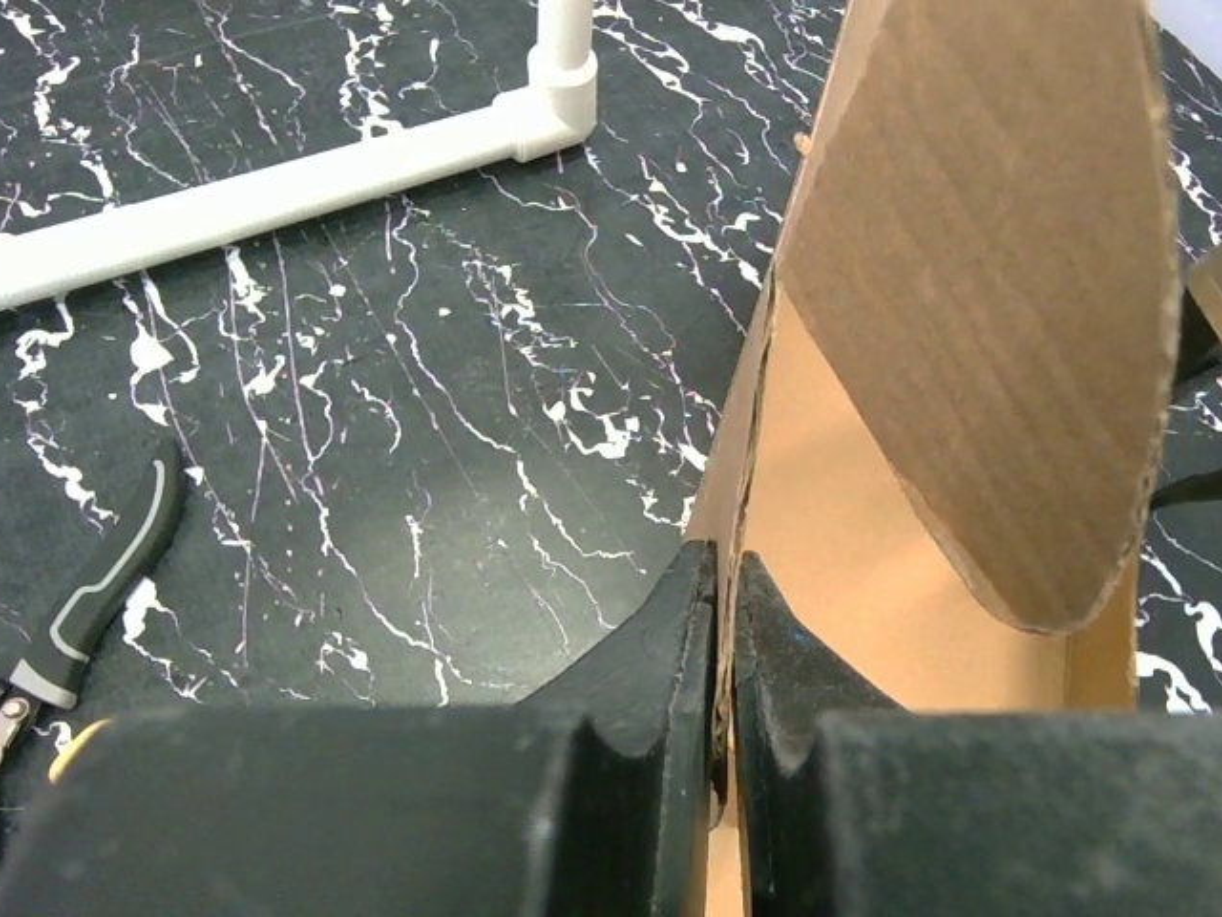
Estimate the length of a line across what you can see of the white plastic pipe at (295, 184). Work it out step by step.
Physical size ≈ 27.6 cm
Edges: (1, 310), (595, 56)
Size in pixels = sqrt((595 - 1)^2 + (310 - 56)^2) = 646 px
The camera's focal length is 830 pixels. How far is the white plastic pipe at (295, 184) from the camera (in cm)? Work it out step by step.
Depth = focal length * physical size / size in pixels = 830 * 27.6 / 646 = 35.5 cm
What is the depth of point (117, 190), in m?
0.38
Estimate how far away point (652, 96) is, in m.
0.47
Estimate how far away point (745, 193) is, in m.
0.45
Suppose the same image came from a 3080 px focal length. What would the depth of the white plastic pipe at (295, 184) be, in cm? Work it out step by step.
Depth = focal length * physical size / size in pixels = 3080 * 27.6 / 646 = 131.6 cm
